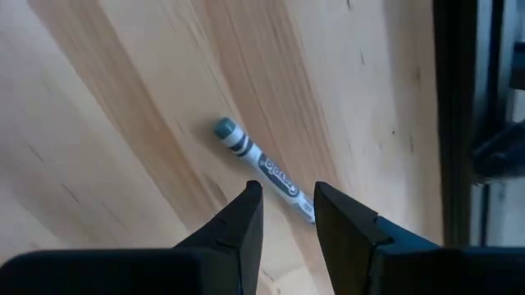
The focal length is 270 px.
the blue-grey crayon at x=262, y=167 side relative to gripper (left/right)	left
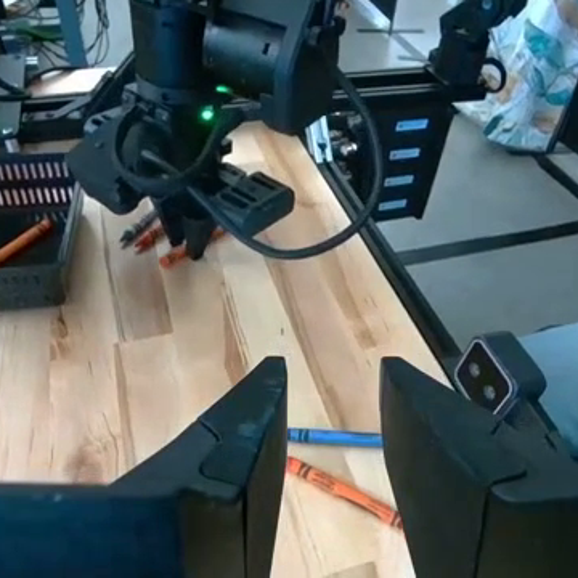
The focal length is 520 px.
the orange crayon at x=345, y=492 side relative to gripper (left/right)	right
